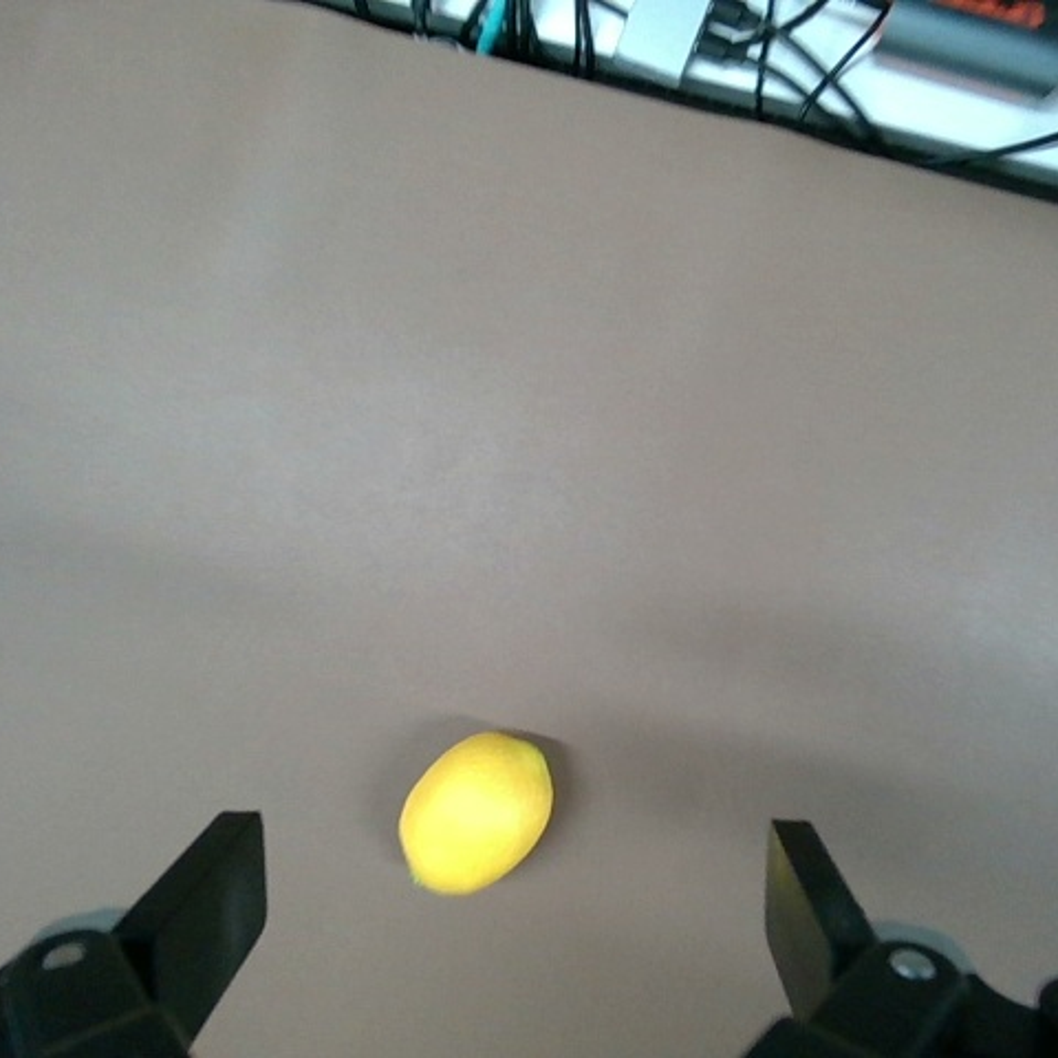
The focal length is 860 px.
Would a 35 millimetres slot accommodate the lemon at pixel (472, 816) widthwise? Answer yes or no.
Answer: no
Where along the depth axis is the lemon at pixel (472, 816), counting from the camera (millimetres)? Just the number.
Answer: 412
